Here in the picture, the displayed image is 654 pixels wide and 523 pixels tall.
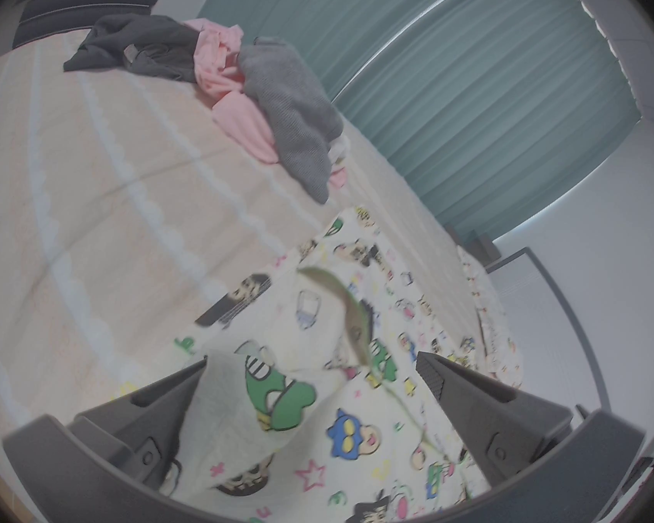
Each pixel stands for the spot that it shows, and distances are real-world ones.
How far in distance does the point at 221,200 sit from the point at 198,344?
13.1 cm

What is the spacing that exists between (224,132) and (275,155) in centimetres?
8.0

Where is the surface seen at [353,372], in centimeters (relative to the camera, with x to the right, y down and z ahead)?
(2.3, 9.5, 15.8)

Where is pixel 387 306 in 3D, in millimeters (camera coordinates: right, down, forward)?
(82, 62, 264)

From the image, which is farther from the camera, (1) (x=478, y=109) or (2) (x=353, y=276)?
(1) (x=478, y=109)

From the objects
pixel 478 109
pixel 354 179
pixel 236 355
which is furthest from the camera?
pixel 478 109

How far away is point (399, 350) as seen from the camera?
0.230 meters

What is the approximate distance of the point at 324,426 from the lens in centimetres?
12.6

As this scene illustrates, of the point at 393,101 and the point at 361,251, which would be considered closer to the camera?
the point at 361,251

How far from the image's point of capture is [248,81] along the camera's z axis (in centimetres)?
19.2

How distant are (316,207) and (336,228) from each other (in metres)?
0.051

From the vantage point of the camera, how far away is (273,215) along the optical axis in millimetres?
211

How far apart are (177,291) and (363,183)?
45.9cm

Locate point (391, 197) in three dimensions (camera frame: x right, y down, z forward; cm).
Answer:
(20.3, -20.1, 59.7)

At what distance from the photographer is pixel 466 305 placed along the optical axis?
2.076ft

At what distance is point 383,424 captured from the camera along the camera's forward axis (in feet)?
0.506

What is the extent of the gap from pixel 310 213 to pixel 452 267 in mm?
742

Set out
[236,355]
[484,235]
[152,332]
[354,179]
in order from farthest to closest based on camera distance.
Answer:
[484,235] > [354,179] > [236,355] > [152,332]

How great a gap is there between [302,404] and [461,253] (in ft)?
3.793

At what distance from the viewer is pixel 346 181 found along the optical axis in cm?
40.1

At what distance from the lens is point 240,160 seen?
0.219 m

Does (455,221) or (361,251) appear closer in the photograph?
(361,251)

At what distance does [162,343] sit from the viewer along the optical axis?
90mm
